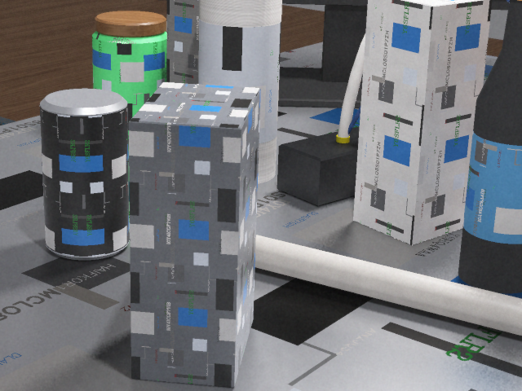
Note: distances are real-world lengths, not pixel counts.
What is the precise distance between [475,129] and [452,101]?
0.080m

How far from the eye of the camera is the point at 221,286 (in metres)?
0.617

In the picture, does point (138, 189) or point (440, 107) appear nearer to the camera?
point (138, 189)

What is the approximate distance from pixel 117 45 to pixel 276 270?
0.388 metres

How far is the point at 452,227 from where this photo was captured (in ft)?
2.922

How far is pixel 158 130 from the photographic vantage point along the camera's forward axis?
58.9 centimetres

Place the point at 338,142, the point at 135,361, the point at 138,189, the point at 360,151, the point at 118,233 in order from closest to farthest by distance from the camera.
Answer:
the point at 138,189 < the point at 135,361 < the point at 118,233 < the point at 360,151 < the point at 338,142

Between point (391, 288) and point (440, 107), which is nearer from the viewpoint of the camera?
point (391, 288)

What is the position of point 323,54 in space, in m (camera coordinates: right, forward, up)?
(0.079, 1.337, 0.180)

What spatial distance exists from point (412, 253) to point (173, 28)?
36.2 cm

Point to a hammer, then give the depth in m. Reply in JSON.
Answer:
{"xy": [391, 284], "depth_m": 0.744}

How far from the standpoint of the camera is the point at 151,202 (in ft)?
1.983

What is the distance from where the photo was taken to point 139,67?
3.556 ft

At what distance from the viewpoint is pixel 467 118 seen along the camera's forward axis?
861mm

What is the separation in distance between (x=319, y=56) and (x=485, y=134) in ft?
2.600

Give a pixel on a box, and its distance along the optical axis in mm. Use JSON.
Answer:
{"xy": [192, 231], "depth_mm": 607}

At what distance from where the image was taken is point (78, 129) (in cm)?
77.3

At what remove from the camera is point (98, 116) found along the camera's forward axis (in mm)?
773

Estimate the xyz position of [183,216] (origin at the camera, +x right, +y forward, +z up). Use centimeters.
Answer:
(-4.5, 60.5, -1.2)
